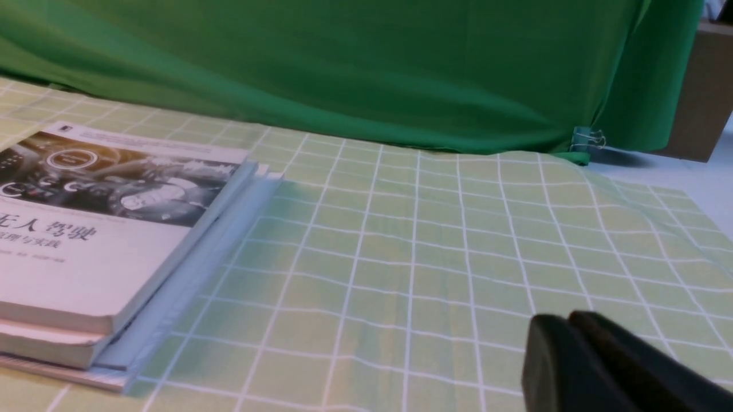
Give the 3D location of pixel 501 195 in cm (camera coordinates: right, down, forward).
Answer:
(13.1, -2.1, 54.8)

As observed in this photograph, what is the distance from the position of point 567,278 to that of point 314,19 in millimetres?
402

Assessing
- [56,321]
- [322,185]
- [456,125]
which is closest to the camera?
[56,321]

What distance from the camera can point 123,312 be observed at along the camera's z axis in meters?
0.278

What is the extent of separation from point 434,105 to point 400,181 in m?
0.139

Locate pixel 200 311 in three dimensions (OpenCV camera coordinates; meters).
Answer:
(-0.117, 0.064, 0.346)

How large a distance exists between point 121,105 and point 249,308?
1.475 feet

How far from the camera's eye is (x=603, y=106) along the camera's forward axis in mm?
626

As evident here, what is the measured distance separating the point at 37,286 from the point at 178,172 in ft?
0.488

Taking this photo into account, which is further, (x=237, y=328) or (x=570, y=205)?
(x=570, y=205)

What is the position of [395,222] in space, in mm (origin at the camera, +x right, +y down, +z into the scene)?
(17, 7, 479)

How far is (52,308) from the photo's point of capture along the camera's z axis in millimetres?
268

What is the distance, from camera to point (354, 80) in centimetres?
63.6

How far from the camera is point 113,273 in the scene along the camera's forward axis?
0.977 feet

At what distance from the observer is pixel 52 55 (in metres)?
0.687

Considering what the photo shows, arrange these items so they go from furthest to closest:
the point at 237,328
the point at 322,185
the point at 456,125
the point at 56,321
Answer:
the point at 456,125, the point at 322,185, the point at 237,328, the point at 56,321

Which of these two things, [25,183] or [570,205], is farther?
[570,205]

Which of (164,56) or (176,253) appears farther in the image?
(164,56)

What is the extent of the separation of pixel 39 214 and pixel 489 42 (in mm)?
477

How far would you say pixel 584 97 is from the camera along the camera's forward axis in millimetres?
621

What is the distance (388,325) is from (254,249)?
0.129 metres

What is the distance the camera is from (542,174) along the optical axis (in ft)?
1.947

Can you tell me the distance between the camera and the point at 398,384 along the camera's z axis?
311 mm
